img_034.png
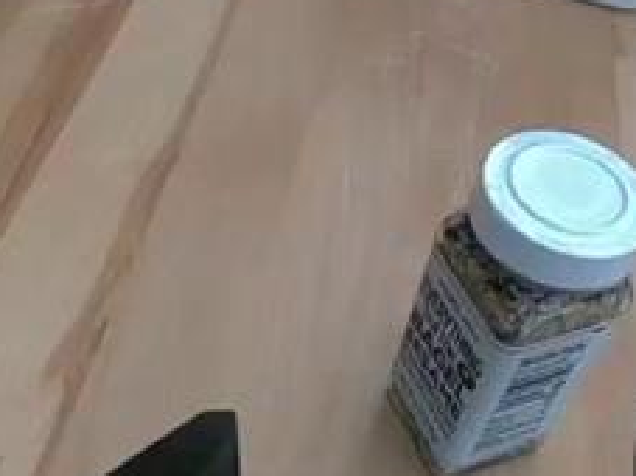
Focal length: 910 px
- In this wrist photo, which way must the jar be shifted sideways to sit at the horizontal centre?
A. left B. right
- A. left
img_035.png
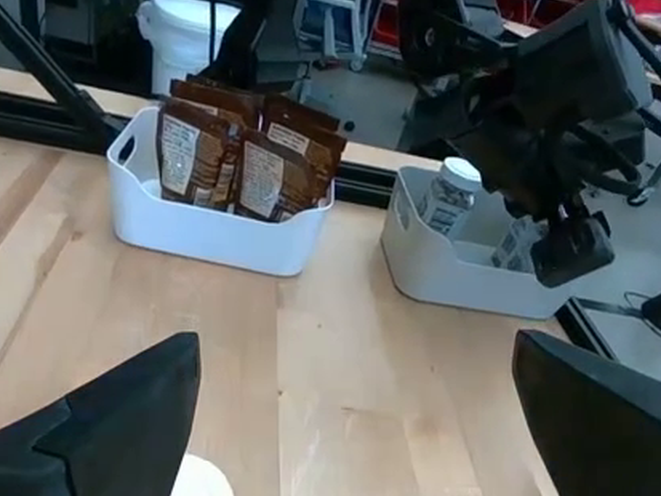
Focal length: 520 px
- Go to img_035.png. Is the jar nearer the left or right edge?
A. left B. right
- B. right
